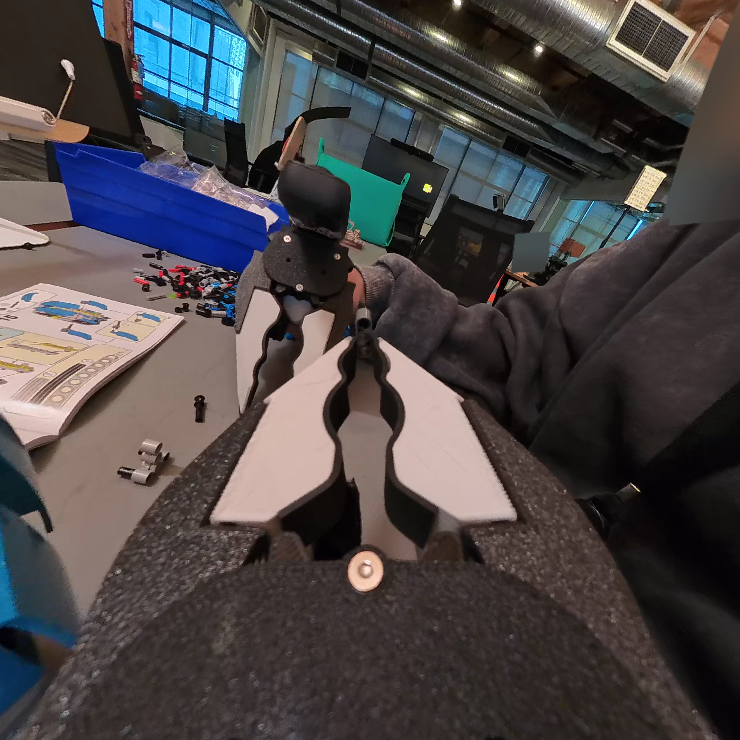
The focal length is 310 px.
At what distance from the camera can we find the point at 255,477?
0.234ft

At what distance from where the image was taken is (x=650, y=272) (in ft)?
0.89

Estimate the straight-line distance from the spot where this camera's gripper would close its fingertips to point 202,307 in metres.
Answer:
0.30

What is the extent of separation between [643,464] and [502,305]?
21.6 centimetres

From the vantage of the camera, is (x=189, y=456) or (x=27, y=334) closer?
(x=189, y=456)

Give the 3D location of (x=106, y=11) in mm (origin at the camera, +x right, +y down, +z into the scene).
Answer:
(-2454, -3345, 2896)

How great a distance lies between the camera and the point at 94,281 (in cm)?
34.5

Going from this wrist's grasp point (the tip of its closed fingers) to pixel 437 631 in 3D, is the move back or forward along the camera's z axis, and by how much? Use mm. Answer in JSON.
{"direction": "back", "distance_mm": 108}

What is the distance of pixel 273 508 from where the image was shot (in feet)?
0.21

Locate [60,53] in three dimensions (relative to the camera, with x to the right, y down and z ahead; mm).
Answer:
(-338, -346, 339)

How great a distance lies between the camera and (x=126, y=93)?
4.512ft

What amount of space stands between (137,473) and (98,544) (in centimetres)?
3.8

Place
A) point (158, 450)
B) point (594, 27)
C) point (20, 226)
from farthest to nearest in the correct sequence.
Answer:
point (594, 27) > point (20, 226) > point (158, 450)

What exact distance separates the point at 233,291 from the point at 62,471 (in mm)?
319

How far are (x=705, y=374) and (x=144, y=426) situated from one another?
1.223 feet

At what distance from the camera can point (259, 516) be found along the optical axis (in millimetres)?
64

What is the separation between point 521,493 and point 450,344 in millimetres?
292

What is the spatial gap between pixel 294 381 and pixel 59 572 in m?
0.07

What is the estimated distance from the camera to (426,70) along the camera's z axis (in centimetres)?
457.3

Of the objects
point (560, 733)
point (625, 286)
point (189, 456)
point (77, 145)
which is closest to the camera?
point (560, 733)

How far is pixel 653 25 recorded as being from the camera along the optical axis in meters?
2.52

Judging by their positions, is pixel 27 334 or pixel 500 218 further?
pixel 500 218

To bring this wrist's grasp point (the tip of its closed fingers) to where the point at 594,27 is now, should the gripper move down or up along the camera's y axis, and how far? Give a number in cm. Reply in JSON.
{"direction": "up", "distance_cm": 282.3}

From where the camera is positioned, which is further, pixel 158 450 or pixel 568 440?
pixel 568 440

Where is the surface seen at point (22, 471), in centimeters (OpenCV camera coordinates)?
(-8.6, 2.5, 7.7)

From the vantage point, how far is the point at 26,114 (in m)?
0.30

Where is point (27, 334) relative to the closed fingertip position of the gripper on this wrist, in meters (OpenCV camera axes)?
(-0.257, -0.012, 0.080)
